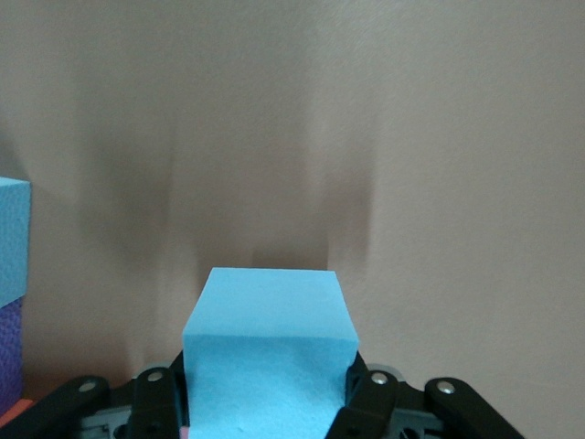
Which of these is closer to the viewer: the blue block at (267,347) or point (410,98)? blue block at (267,347)
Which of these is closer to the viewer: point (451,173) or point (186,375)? point (186,375)
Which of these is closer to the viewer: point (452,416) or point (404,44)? point (452,416)
